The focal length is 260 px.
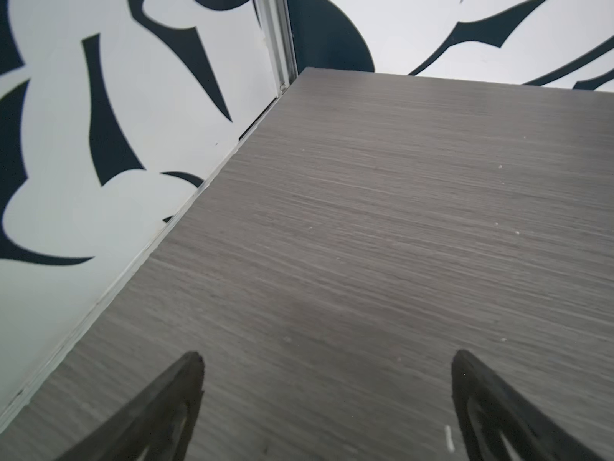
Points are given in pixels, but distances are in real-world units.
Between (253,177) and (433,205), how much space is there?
7.26 inches

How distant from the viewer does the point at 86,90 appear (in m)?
0.22

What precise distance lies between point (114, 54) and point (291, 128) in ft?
0.60

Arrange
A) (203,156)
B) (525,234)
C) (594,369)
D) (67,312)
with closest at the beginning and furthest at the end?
(594,369)
(525,234)
(67,312)
(203,156)

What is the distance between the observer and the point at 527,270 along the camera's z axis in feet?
0.59

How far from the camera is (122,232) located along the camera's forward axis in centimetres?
27.5

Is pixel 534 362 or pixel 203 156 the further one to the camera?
pixel 203 156

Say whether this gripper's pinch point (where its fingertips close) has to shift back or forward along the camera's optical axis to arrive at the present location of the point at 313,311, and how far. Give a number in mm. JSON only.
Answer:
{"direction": "forward", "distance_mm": 89}

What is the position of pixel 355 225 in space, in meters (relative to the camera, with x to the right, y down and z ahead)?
(0.044, -0.005, 0.226)

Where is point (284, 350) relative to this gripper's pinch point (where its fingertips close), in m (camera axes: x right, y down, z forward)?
(-0.018, 0.024, 0.076)

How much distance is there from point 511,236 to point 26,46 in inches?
14.99

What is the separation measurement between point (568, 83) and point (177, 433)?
1.689 ft

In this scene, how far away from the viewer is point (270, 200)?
261 millimetres

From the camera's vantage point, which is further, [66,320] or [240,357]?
[66,320]

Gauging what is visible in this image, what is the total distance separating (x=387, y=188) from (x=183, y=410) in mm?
221

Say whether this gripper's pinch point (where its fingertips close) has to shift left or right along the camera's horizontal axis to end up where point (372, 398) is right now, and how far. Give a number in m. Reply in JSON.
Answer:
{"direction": "right", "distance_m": 0.034}

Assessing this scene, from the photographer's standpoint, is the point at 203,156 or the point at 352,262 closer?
the point at 352,262

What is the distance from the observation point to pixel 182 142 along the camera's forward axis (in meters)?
0.32

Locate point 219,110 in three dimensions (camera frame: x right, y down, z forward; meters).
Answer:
(-0.120, -0.154, 0.356)

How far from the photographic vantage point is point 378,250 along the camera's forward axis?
207 millimetres

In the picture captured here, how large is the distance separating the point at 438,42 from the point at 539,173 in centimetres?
23.4

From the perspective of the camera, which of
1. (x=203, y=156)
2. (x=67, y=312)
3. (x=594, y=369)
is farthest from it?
(x=203, y=156)

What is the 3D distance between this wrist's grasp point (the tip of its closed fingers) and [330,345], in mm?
77

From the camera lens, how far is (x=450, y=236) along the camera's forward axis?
20.5cm

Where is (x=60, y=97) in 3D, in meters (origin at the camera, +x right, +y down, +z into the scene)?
(-0.194, -0.098, 0.209)

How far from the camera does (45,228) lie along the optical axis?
0.724 feet

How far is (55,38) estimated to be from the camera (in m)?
0.20
